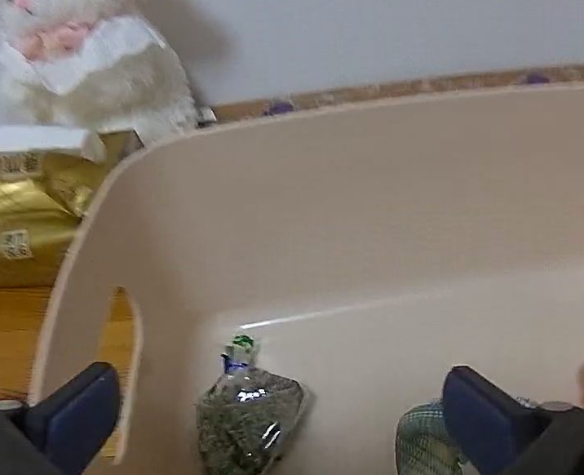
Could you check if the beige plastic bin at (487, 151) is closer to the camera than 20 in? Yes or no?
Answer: Yes.
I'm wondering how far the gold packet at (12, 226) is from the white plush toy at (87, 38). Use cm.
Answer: Just about 14.1 cm.
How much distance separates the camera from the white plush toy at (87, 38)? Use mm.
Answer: The camera is 395 mm from the white plush toy at (87, 38).
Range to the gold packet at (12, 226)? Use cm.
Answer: Approximately 36.2 cm.
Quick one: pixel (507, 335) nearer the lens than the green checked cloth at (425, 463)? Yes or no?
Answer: No.
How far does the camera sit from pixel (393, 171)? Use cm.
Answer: Somewhere near 28.4 cm.
